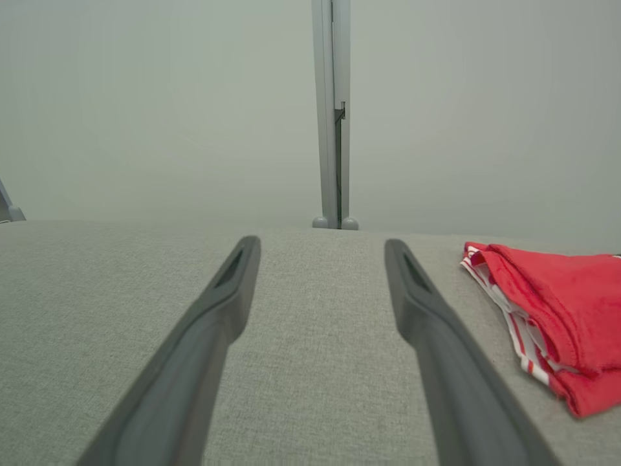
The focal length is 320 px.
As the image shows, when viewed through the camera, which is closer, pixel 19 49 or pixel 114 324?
pixel 114 324

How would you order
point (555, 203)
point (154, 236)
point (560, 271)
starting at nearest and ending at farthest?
point (560, 271) < point (154, 236) < point (555, 203)

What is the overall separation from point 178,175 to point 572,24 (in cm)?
84.3

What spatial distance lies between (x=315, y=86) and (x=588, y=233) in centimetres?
64.5

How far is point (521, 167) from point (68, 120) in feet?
3.43

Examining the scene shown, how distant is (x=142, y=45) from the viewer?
65.7cm

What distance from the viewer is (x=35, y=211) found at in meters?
0.96

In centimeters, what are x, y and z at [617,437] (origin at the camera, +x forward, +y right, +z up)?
(17.8, 19.2, -12.9)

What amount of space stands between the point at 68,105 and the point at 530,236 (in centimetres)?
111.5

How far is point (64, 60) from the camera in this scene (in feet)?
2.33

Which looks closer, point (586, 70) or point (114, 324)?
point (114, 324)

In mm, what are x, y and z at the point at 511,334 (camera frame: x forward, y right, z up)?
(250, 166, -84)

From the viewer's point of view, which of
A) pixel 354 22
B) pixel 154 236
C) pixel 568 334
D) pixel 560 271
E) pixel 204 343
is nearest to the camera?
pixel 204 343

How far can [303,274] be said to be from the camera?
34.0 cm

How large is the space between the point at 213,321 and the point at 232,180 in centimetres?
71.9

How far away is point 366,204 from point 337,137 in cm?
16.0

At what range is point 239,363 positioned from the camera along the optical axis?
24.4 cm

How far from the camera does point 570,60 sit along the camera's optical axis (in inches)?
19.44

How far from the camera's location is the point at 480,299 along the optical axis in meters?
0.29

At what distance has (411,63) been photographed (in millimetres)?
557

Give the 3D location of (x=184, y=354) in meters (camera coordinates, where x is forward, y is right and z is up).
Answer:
(0.066, -0.026, -0.025)

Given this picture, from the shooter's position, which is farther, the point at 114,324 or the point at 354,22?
the point at 354,22

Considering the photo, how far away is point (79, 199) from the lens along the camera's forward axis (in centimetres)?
90.0
